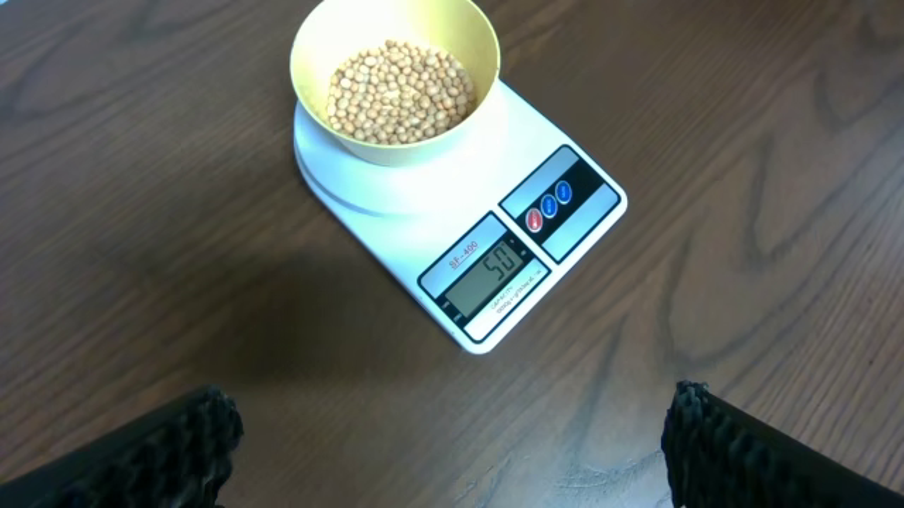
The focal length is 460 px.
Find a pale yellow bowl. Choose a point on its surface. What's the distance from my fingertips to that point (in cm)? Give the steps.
Where the fingertips would meet: pixel (450, 417), depth ~ 9.5 cm
Pale yellow bowl: pixel (349, 26), depth ~ 28.8 cm
Forward = object depth - fingertip depth = 28.8 - 9.5 = 19.3 cm
Right of the fingertips ~ -6.6 cm
Down from the fingertips ~ -17.8 cm
Distance = sqrt(forward**2 + right**2 + down**2) = sqrt(19.3**2 + (-6.6)**2 + (-17.8)**2) = 27.1 cm
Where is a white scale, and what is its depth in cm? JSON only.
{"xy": [478, 223], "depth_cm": 29.3}
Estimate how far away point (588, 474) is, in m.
0.265
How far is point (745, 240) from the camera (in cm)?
31.6
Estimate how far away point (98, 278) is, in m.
0.298
